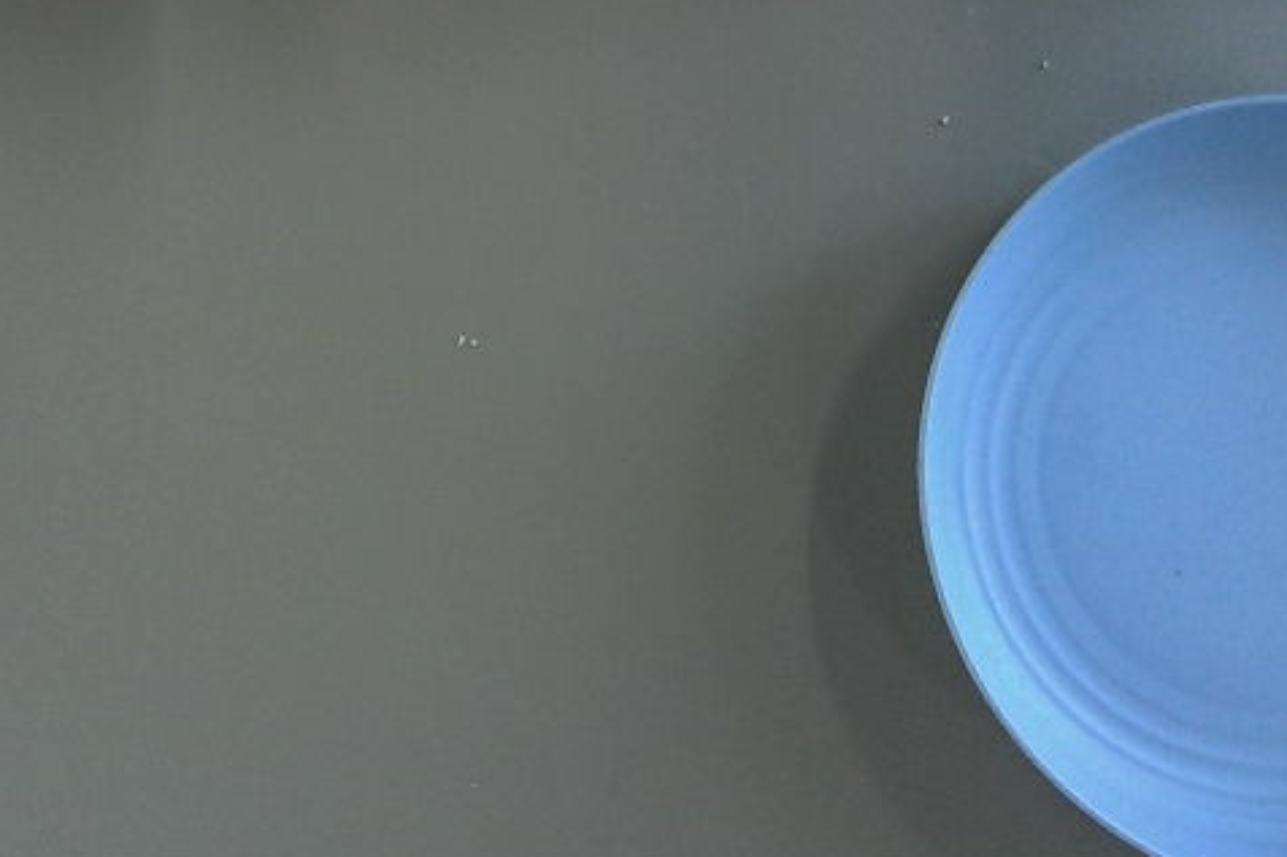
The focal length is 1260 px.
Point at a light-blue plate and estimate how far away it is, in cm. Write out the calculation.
Pixel: (1174, 487)
Edges: (1126, 131), (1126, 842)
Apparent size = 842 - 131 = 711 px
Physical size ≈ 19.9 cm
Distance = focal length * physical size / apparent size = 1260 * 19.9 / 711 = 35.3 cm
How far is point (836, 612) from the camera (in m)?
0.374
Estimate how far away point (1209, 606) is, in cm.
37.0
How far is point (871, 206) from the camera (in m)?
0.390
